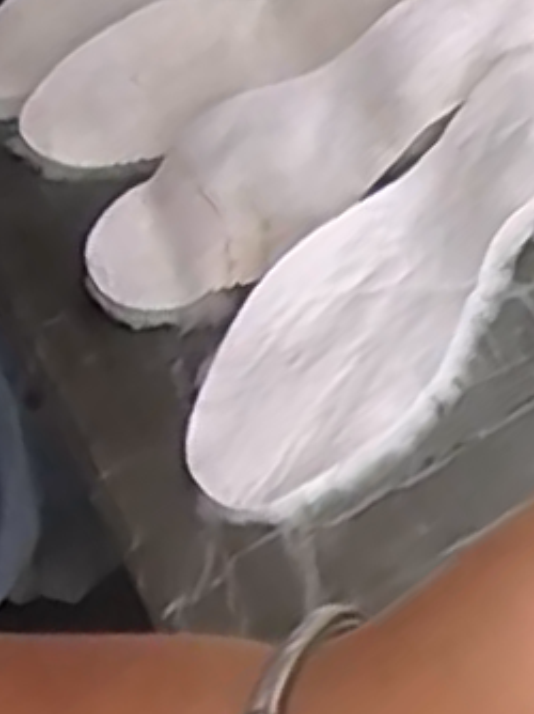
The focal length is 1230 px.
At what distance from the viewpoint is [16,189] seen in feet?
2.121

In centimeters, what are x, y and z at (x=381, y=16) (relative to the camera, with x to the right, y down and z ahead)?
(6.0, -18.2, 64.1)

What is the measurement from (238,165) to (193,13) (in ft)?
0.381

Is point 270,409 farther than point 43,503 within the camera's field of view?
No

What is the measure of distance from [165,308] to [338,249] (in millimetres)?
84

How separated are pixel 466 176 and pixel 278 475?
0.184 meters

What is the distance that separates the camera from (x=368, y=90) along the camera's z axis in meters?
0.623

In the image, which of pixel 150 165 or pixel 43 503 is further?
pixel 43 503

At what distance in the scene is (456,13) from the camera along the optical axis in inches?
24.72

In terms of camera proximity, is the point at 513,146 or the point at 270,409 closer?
the point at 270,409

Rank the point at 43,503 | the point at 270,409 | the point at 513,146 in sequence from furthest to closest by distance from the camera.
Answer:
the point at 43,503, the point at 513,146, the point at 270,409

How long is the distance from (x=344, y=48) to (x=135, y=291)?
0.613 ft

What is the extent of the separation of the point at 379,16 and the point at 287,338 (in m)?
0.201

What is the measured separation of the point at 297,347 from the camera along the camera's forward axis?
1.799ft

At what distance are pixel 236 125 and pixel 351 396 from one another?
0.169 meters

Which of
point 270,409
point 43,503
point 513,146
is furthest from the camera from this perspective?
point 43,503

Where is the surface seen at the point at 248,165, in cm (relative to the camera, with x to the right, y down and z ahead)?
(-0.9, -9.4, 60.1)

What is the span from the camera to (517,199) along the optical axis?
0.575 meters

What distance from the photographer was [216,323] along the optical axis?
1.868 ft

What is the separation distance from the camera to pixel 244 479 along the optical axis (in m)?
0.513

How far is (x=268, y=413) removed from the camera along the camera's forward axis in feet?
1.740

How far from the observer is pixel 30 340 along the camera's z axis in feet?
1.912

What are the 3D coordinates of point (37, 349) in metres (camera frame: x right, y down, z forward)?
(-0.105, -0.004, 0.580)
